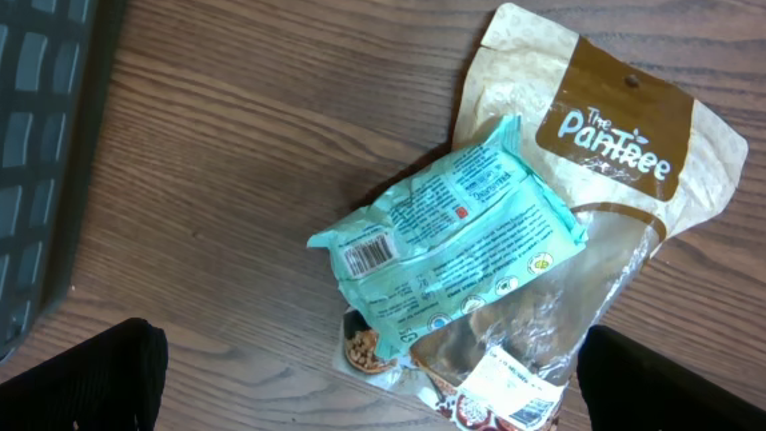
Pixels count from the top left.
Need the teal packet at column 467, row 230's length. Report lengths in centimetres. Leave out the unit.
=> 11.3
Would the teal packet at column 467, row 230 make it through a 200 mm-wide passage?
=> Yes
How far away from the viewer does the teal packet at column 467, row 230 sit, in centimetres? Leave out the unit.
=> 21.4
